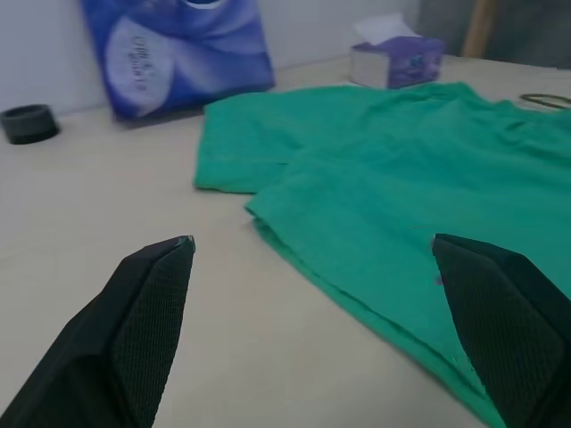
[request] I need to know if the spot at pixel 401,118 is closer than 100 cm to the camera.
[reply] Yes.
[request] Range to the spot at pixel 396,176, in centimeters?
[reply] Approx. 30.8 cm.
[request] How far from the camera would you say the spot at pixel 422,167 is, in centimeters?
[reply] Approx. 31.1 cm.
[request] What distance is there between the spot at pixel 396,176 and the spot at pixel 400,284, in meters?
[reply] Approx. 0.127 m.
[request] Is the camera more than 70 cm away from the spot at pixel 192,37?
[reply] No.
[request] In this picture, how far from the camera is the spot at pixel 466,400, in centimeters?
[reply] Approx. 15.0 cm.
